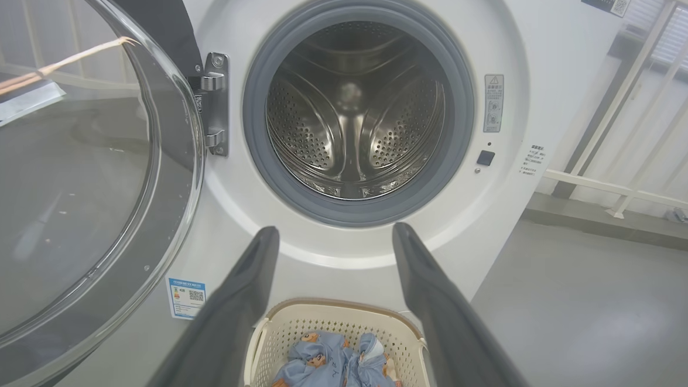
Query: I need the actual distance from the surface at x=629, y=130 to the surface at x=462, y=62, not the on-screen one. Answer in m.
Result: Approx. 1.322m.
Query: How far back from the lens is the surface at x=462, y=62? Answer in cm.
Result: Approx. 35.8cm.
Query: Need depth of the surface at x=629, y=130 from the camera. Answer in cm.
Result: Approx. 116.1cm.
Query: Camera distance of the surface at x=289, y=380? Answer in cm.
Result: Approx. 45.4cm.
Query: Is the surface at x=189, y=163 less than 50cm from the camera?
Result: Yep.
